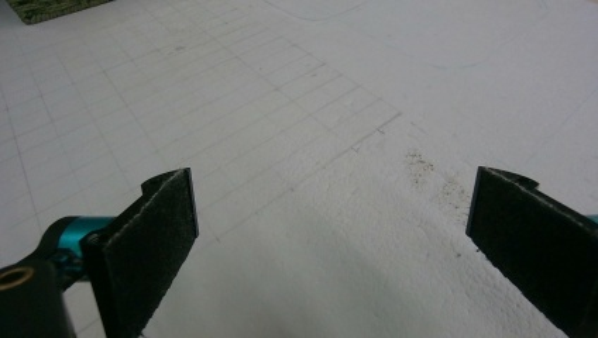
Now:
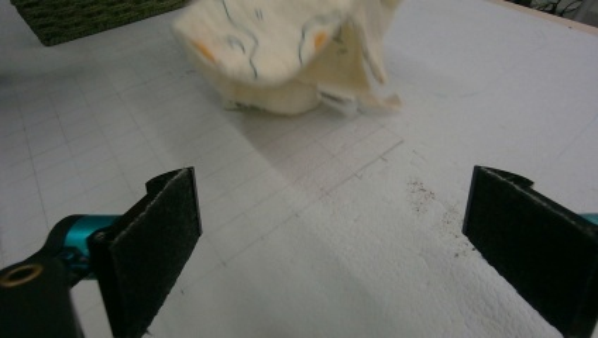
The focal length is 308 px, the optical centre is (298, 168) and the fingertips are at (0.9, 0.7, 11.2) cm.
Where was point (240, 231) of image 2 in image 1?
[234, 207]
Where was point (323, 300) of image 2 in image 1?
[320, 273]
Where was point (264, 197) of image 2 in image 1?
[258, 172]
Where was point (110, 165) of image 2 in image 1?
[99, 144]
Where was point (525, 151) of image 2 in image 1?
[526, 121]
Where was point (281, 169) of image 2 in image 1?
[275, 144]
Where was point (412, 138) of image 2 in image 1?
[410, 110]
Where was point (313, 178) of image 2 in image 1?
[309, 152]
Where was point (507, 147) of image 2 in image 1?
[507, 117]
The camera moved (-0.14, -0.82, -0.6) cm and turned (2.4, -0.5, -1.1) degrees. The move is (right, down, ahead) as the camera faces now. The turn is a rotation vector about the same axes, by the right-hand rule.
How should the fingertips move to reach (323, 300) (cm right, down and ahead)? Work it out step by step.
Match in image 1: (320, 273)
Lens distortion: small
With the camera's turn undone = (320, 273) rotated by (-2.4, 0.5, 1.1) degrees = (321, 288)
Shift in y = 288 - 300 = -12 px
Pixels from centre = 288 - 168 = 120 px
Depth = (focal length * move down - pixels from centre * move ahead) / shift = (308 * (-0.82) - 120 * (-0.6)) / (-12) = (-252.56 - (-72)) / (-12) = -180.56 / (-12) = 15.0 cm
Right of the camera = (x - centre x) * depth / focal length = (323 - 298) * 15.0 / 308 = 1.2 cm
Down from the camera = (y - centre y) * depth / focal length = (300 - 168) * 15.0 / 308 = 6.4 cm
Offset = (right, down, depth) - fingertips = (1.2, 6.4, 15.0) - (0.9, 0.7, 11.2) = (0.3, 5.7, 3.8) cm
Is that point where the fingertips would close? no
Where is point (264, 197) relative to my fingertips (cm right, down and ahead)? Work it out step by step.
Match in image 1: (258, 172)
Lens distortion: small
With the camera's turn undone = (258, 172) rotated by (-2.4, 0.5, 1.1) degrees = (260, 184)
Shift in y = 184 - 197 = -13 px
Pixels from centre = 184 - 168 = 16 px
Depth = (focal length * move down - pixels from centre * move ahead) / shift = (308 * (-0.82) - 16 * (-0.6)) / (-13) = (-252.56 - (-9.6)) / (-13) = -242.96 / (-13) = 18.7 cm
Right of the camera = (x - centre x) * depth / focal length = (264 - 298) * 18.7 / 308 = -2.1 cm
Down from the camera = (y - centre y) * depth / focal length = (197 - 168) * 18.7 / 308 = 1.8 cm
Offset = (right, down, depth) - fingertips = (-2.1, 1.8, 18.7) - (0.9, 0.7, 11.2) = (-3.0, 1.1, 7.5) cm
Is that point where the fingertips would close? no
